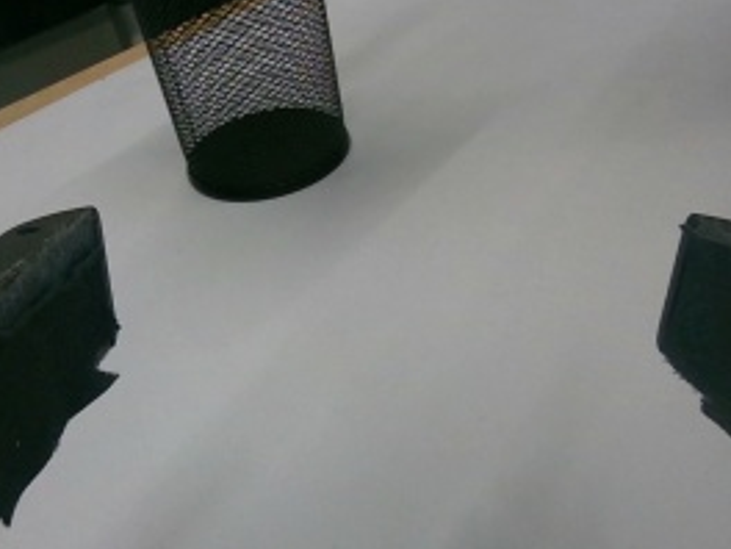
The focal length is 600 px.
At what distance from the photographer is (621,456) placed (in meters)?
0.159

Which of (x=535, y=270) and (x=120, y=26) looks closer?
(x=535, y=270)

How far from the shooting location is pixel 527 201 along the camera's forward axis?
249 millimetres

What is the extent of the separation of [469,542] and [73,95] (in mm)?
403

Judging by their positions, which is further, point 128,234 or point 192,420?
point 128,234

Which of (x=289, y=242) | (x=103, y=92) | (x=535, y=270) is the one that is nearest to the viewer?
(x=535, y=270)

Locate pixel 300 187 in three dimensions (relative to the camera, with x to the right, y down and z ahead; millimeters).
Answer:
(-30, -40, 276)

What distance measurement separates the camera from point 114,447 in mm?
180

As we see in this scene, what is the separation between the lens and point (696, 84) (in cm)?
30.8

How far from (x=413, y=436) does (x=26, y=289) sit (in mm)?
121

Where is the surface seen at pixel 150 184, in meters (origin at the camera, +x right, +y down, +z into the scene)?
(-0.110, -0.046, 0.302)

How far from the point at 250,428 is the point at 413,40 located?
0.310 metres

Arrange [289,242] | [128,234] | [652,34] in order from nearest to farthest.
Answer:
1. [289,242]
2. [128,234]
3. [652,34]

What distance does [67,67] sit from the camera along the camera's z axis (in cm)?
164.3

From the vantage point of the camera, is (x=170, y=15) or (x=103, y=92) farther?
(x=103, y=92)

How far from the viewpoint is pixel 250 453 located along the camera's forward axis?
17.3 centimetres

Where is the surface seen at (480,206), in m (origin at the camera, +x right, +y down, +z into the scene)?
(0.047, -0.028, 0.250)

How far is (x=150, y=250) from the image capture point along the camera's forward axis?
10.09 inches

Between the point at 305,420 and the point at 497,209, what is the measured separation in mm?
121

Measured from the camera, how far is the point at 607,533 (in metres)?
0.144

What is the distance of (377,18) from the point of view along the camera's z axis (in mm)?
449

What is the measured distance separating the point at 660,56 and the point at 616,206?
151 mm

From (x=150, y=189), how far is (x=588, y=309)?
0.212 metres
